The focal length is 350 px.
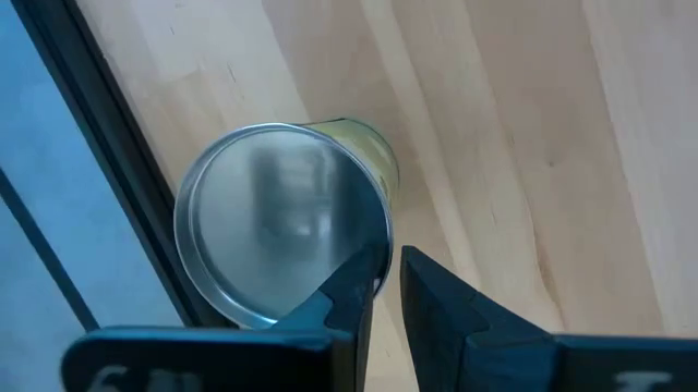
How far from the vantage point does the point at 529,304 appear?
7.59 inches

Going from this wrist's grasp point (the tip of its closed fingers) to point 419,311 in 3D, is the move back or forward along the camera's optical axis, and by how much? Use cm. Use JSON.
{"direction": "back", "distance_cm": 2.8}

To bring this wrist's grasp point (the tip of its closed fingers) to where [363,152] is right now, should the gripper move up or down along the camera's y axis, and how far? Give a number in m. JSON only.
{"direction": "up", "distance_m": 0.036}

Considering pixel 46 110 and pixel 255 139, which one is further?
pixel 46 110

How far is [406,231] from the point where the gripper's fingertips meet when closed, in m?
0.084

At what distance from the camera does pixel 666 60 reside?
0.156m

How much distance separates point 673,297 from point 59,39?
0.345m

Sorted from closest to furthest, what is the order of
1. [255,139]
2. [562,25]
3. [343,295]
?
[343,295] < [255,139] < [562,25]

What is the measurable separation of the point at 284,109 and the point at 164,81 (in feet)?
0.219

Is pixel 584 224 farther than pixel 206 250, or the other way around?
pixel 584 224

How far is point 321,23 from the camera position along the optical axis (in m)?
0.170

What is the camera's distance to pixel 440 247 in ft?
0.627

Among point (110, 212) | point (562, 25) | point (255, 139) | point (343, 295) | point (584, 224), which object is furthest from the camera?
point (110, 212)

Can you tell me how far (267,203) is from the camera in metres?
0.120

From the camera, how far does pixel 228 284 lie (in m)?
0.124

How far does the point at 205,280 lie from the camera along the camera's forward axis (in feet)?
0.398

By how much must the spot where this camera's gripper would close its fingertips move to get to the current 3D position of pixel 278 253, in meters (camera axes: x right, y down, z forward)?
(-0.036, 0.000, 0.014)

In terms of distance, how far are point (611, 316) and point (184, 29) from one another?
0.271m

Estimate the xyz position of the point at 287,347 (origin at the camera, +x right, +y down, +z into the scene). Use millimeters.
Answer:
(-6, 15, 35)

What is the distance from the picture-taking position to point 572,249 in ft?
0.598

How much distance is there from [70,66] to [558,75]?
0.802ft

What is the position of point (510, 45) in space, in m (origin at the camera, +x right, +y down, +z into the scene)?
(0.074, -0.072, 0.162)

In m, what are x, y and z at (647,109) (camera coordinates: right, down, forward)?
(0.137, -0.042, 0.162)

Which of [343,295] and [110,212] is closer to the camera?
[343,295]

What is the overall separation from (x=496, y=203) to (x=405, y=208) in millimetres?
47

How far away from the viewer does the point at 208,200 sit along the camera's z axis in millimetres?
118

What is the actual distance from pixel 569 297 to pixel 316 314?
180 mm
